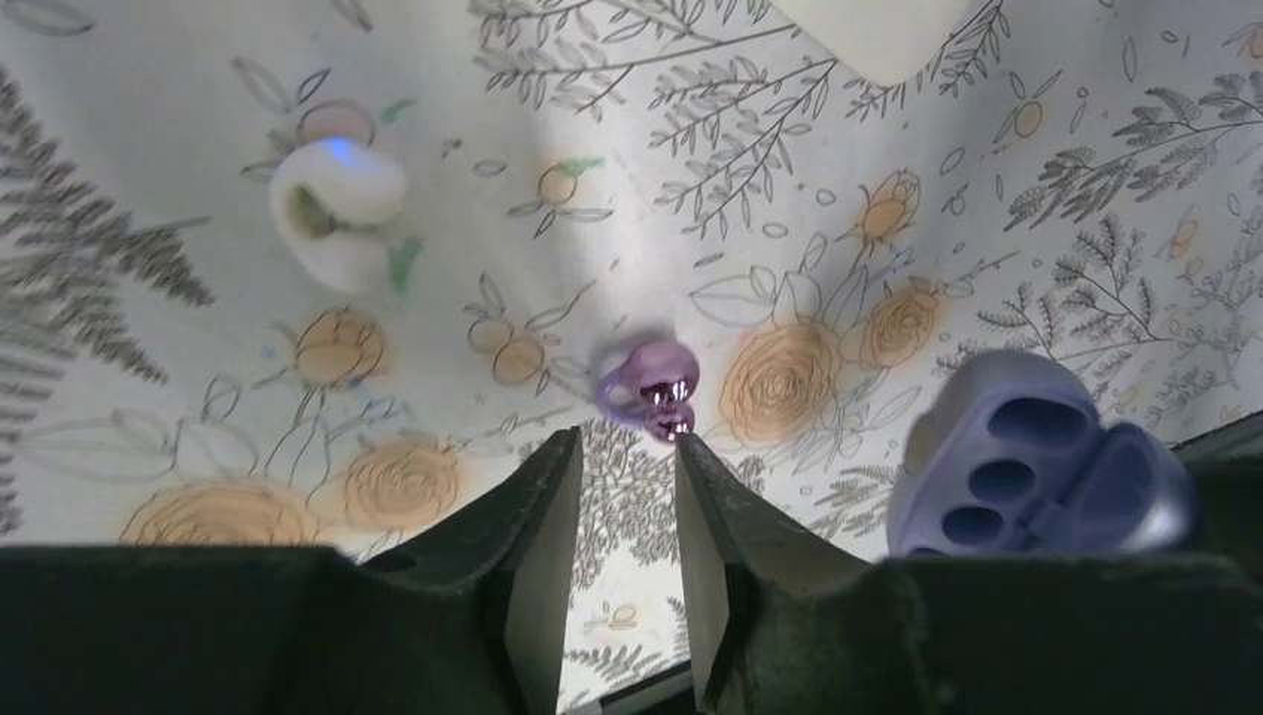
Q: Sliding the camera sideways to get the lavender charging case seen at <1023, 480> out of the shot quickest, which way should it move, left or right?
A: Left.
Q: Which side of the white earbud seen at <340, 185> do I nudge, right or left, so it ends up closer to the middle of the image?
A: Left.
